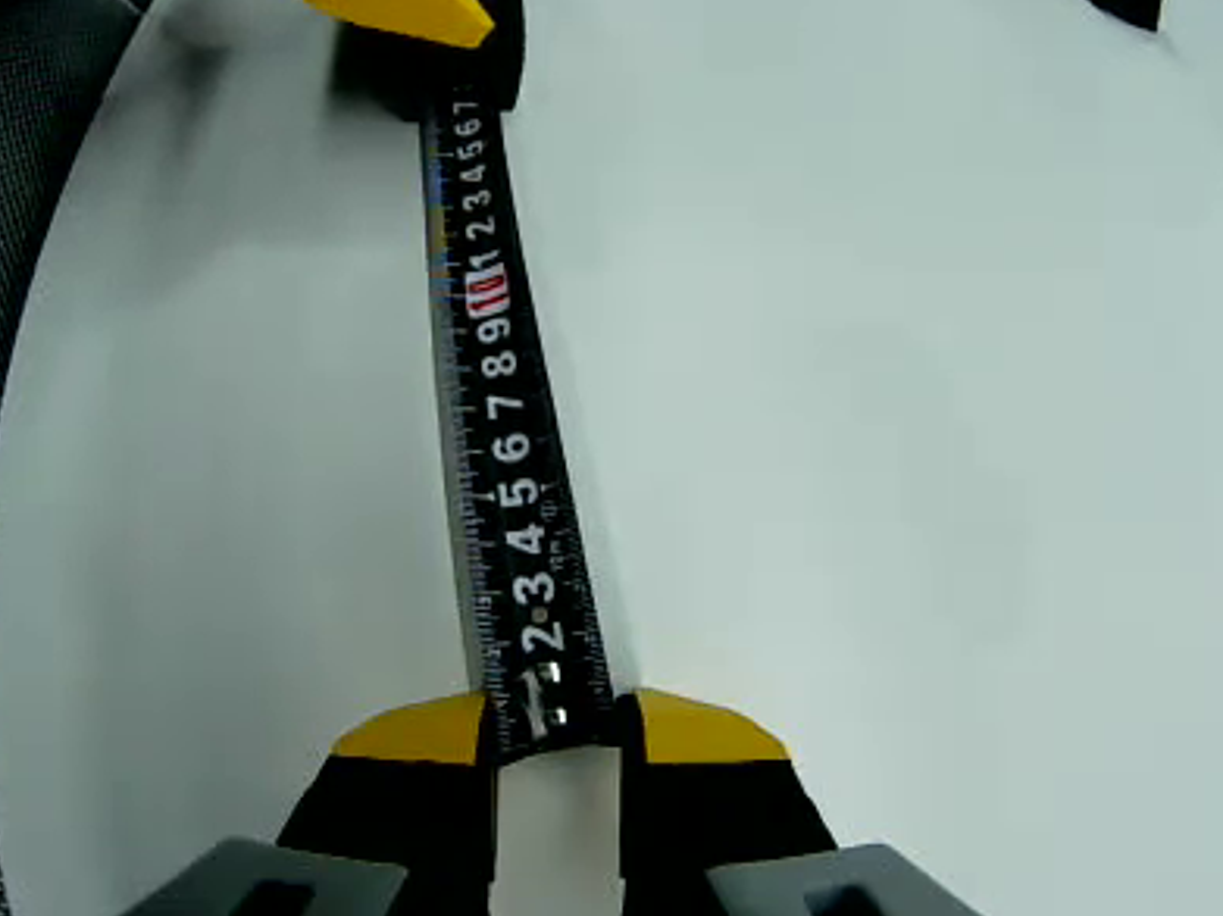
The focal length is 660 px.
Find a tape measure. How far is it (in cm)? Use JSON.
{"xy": [523, 570], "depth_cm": 11.7}
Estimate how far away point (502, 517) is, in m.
0.121
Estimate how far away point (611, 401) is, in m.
0.159
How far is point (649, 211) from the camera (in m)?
0.184
